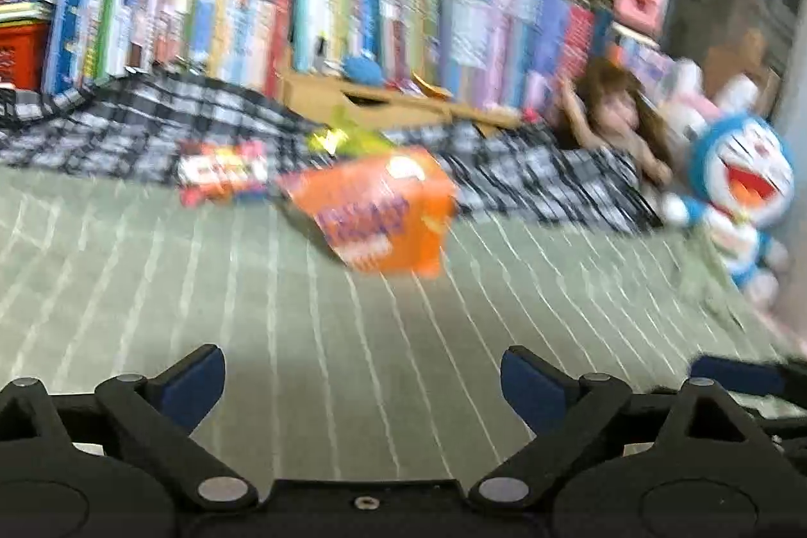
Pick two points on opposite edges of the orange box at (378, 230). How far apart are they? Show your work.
Actual span ~ 9.2 cm
Opposite edges: (361, 158), (389, 272)
Apparent span = sqrt((389 - 361)**2 + (272 - 158)**2) = 117 px
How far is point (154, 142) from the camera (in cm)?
52.3
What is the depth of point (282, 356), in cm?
27.8
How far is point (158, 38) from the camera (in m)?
0.610
